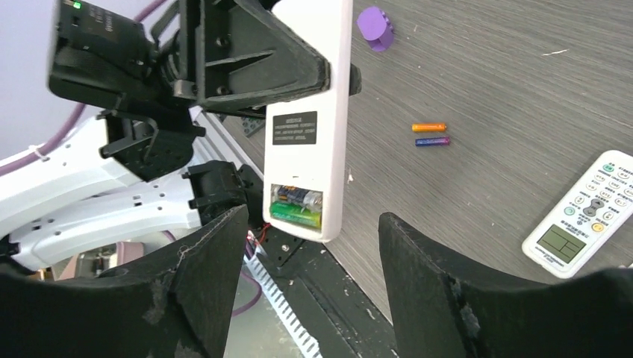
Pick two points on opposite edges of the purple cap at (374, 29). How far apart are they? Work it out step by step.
Actual size: about 4.3 cm
Endpoints: (364, 37), (389, 20)
Size in pixels = sqrt((389 - 364)^2 + (37 - 20)^2) = 30 px
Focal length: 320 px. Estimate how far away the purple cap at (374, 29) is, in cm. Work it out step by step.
Depth = focal length * actual size / size in pixels = 320 * 4.3 / 30 = 45.9 cm
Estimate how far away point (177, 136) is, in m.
0.29
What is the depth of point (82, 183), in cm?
30.1
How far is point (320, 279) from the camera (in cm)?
46.7
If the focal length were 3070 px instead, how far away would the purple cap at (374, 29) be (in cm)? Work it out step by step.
Depth = focal length * actual size / size in pixels = 3070 * 4.3 / 30 = 440.0 cm
